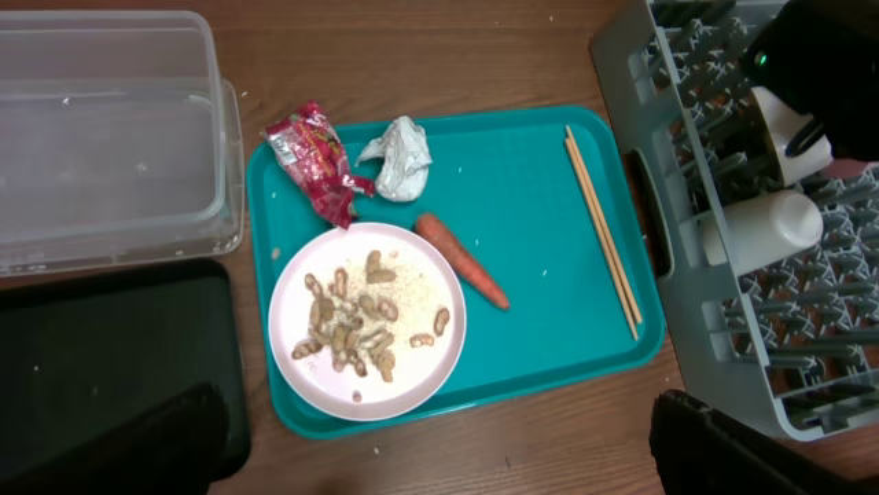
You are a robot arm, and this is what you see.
- How far do I need to slide sideways to line up with the carrot at column 431, row 228?
- That's 1.0 cm to the left.
- Moving forward 81 cm along where it's aimed, does the hand stay short of the carrot at column 431, row 228? Answer yes or no.
- No.
- Estimate how far the red wrapper at column 300, row 136 sits to the left or right of the gripper tips.
- Approximately 14.0 cm to the left.
- Based on this wrist cam shot, is the white plate at column 327, row 387 left of where the TCP is now? Answer yes or no.
- Yes.
- how far do the fingers have to go forward to get to the red wrapper at column 300, row 136
- 37.0 cm or so.
- What's the forward offset of the white plate at column 327, row 387 from the fingertips along the tool axis?
- Still 24.9 cm.
